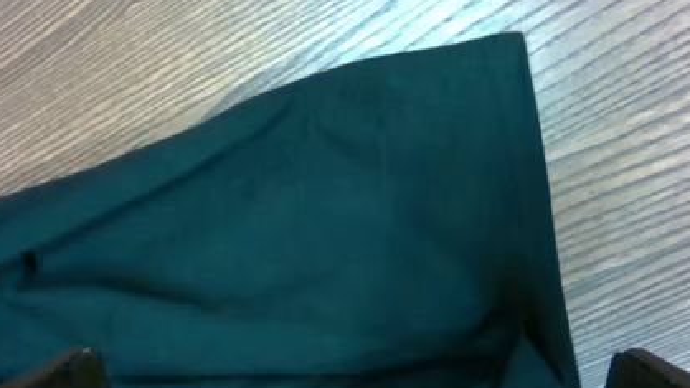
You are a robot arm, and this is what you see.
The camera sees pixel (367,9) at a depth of 31 centimeters.
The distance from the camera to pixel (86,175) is 36 centimeters.
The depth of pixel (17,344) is 37 centimeters.
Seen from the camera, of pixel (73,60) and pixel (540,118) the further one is pixel (73,60).
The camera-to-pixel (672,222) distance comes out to 28 centimeters.
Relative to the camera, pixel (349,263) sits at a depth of 32 centimeters.
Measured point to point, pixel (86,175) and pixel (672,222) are 35 centimeters apart.
